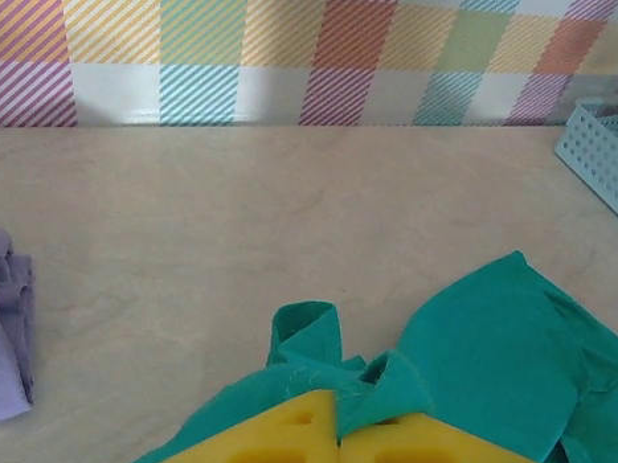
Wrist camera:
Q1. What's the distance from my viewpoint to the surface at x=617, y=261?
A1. About 623 mm from the camera.

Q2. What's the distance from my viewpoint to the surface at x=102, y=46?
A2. About 528 mm from the camera.

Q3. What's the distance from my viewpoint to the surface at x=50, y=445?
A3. About 367 mm from the camera.

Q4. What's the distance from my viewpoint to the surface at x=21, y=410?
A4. About 361 mm from the camera.

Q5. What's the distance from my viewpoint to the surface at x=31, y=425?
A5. About 373 mm from the camera.

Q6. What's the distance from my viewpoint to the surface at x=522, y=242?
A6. About 609 mm from the camera.

